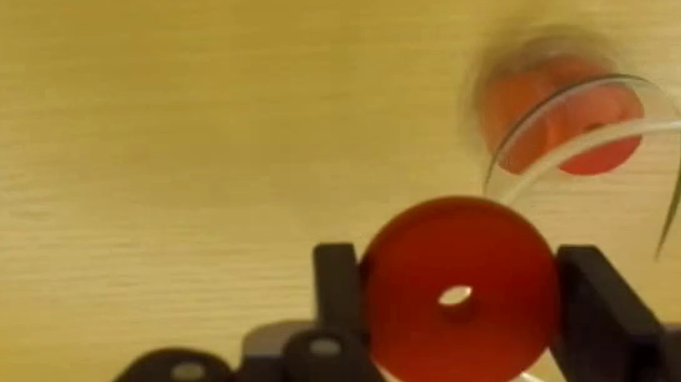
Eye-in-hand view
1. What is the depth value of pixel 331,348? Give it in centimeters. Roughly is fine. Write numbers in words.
Thirteen centimetres.
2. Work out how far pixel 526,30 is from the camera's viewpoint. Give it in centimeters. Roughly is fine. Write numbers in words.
Thirty-three centimetres.
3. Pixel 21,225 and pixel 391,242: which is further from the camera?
Pixel 21,225.
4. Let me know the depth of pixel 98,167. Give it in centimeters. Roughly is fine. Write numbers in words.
Thirty-five centimetres.
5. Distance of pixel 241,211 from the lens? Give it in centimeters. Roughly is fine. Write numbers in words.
Thirty-seven centimetres.
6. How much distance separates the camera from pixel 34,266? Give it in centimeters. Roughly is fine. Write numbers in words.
Thirty-eight centimetres.
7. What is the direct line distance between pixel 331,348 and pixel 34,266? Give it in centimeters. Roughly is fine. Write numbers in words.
Twenty-eight centimetres.
